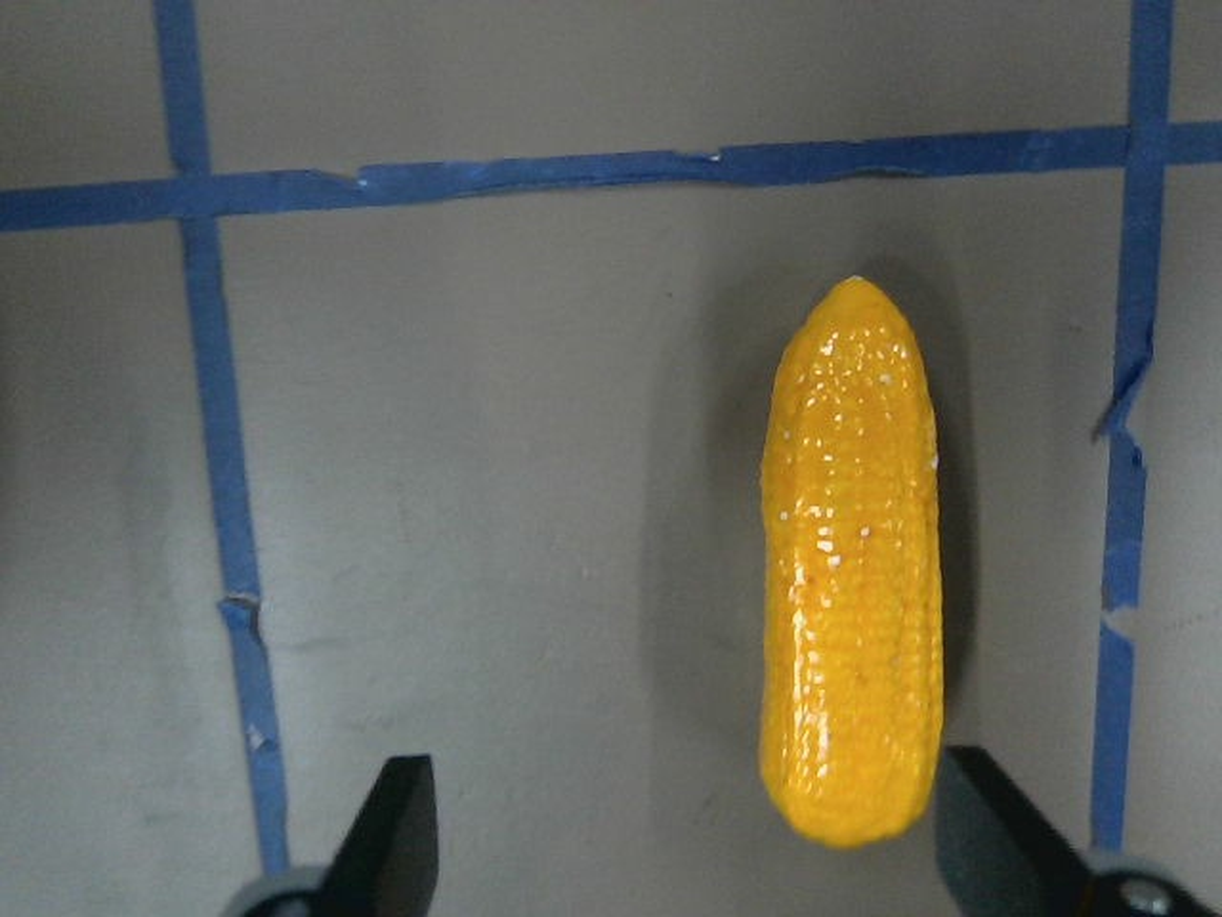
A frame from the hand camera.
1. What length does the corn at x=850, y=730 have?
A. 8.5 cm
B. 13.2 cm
B
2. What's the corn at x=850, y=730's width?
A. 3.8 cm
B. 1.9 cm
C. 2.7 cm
A
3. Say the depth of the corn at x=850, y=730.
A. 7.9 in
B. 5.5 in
A
